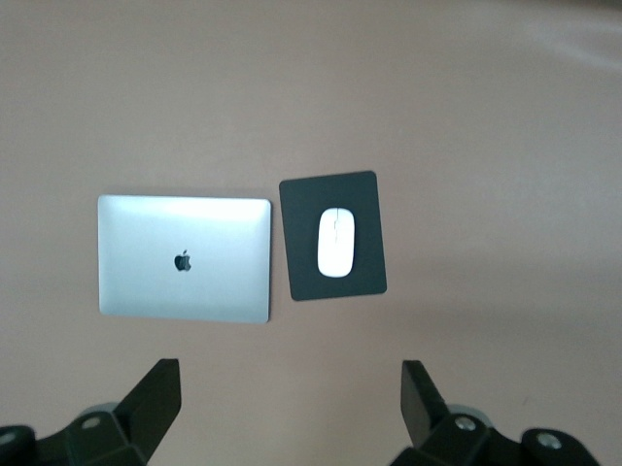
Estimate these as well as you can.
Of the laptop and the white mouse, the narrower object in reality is the white mouse.
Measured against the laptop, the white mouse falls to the right in the image.
